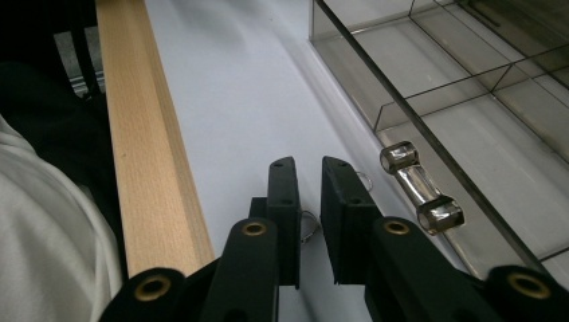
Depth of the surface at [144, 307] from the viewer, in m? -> That's 0.050 m.
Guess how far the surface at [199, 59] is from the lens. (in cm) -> I'd estimate 16.9 cm.
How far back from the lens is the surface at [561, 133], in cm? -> 13.3 cm from the camera.
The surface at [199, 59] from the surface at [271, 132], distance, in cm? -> Looks like 7.0 cm.
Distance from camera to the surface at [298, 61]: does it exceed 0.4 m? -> no
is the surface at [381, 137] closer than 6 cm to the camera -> no
